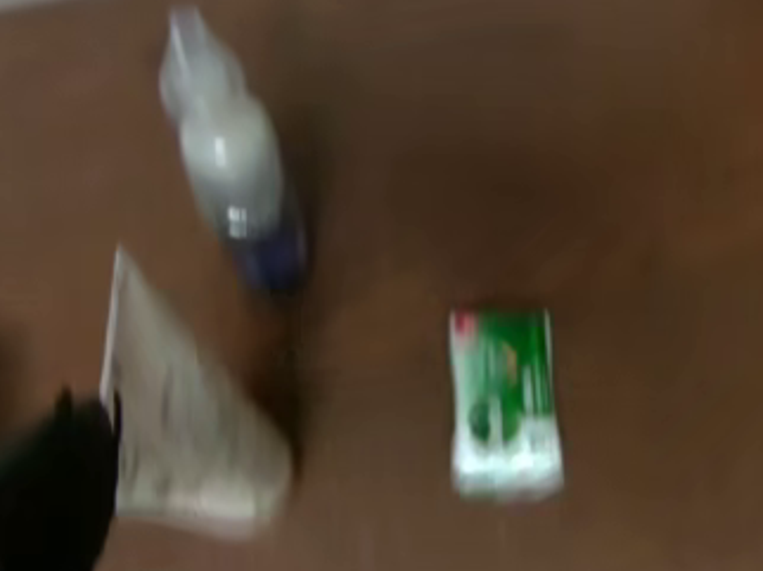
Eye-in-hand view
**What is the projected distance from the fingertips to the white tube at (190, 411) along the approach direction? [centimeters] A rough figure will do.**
14 centimeters.

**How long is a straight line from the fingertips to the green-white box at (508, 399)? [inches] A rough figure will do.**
13 inches.

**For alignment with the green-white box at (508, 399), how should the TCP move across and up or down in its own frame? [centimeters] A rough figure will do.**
Right: 1 centimeter / down: 20 centimeters.

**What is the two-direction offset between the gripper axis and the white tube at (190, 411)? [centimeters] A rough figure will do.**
It's 11 centimeters left and 12 centimeters down in the gripper's frame.

